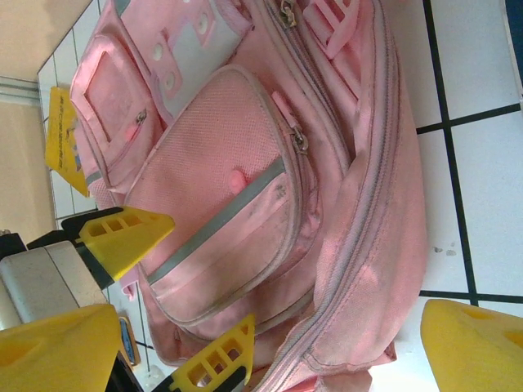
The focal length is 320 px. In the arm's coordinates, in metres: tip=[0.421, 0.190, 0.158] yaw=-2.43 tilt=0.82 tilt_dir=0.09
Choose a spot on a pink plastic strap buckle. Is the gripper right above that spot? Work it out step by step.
Pink plastic strap buckle: at (331, 18)
Where the gripper would land: (386, 263)
Error right in the picture ≈ -0.030 m
Error up in the picture ≈ 0.132 m
Picture right, in the arm's axes = (cos(yaw), sin(yaw)) = (cos(-2.43), sin(-2.43)) = (-0.757, -0.653)
Picture up, in the arm's axes = (-sin(yaw), cos(yaw)) = (0.653, -0.757)
Move = error right × picture right + error up × picture up = -0.030 × (-0.757, -0.653) + 0.132 × (0.653, -0.757) = (0.109, -0.080) m
Goal = tip + move = (0.421, 0.190) + (0.109, -0.080) = (0.530, 0.110) m
Length of the move = √(0.109² + (-0.080)²) = 0.135 m
Lined up (within 0.02 m)? 0.135 ≥ 0.02, so no
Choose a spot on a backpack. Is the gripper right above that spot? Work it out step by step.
Backpack: at (251, 120)
Where the gripper would land: (386, 263)
Error right in the picture ≈ -0.080 m
Error up in the picture ≈ 0.081 m
Picture right, in the arm's axes = (cos(yaw), sin(yaw)) = (cos(-2.43), sin(-2.43)) = (-0.757, -0.653)
Picture up, in the arm's axes = (-sin(yaw), cos(yaw)) = (0.653, -0.757)
Move = error right × picture right + error up × picture up = -0.080 × (-0.757, -0.653) + 0.081 × (0.653, -0.757) = (0.113, -0.009) m
Goal = tip + move = (0.421, 0.190) + (0.113, -0.009) = (0.534, 0.181) m
Length of the move = √(0.113² + (-0.009)²) = 0.113 m
Lined up (within 0.02 m)? 0.113 ≥ 0.02, so no
